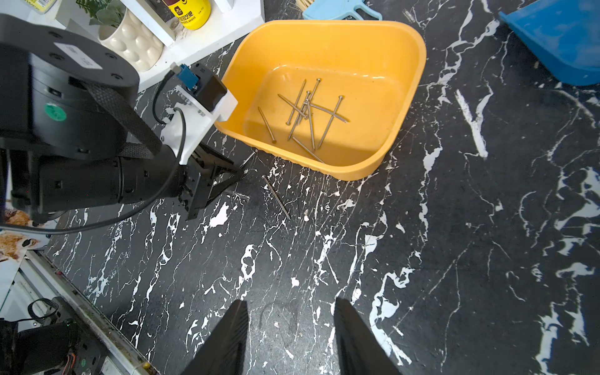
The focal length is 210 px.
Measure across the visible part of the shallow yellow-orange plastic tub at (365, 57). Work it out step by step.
Physical size ≈ 16.9 cm
Edges: (290, 161), (343, 20)
Size in the image = √((343 - 290)² + (161 - 20)²) = 151 px
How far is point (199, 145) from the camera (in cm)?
26.3
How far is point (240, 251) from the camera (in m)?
0.297
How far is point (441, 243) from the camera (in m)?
0.212
